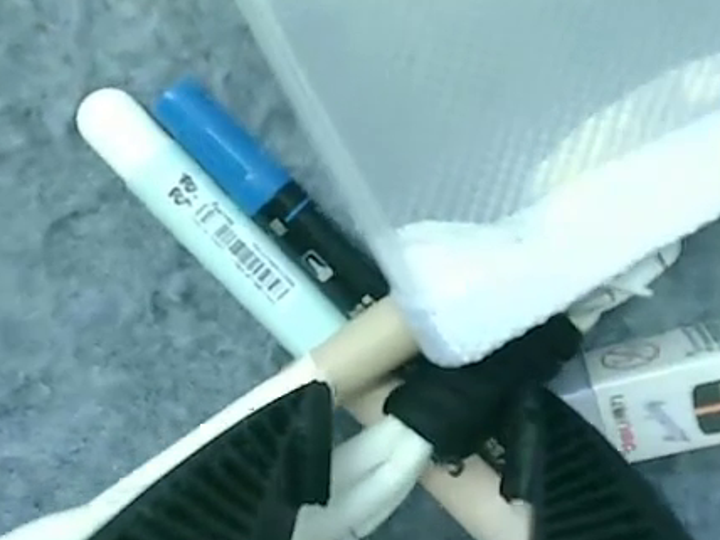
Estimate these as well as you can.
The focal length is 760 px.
estimated depth of point column 660, row 212:
113 mm
the blue pen near column 243, row 180 depth from viewpoint:
130 mm
point column 352, row 485 ↔ the blue pen near column 243, row 180 distance:
55 mm
depth reading for the white pen near column 187, row 204:
131 mm
closest between point column 418, row 372 and point column 108, row 394:
point column 418, row 372
3D dist the white pen near column 187, row 204 to point column 638, row 500:
85 mm
direct distance point column 690, row 86–point column 167, row 61:
88 mm
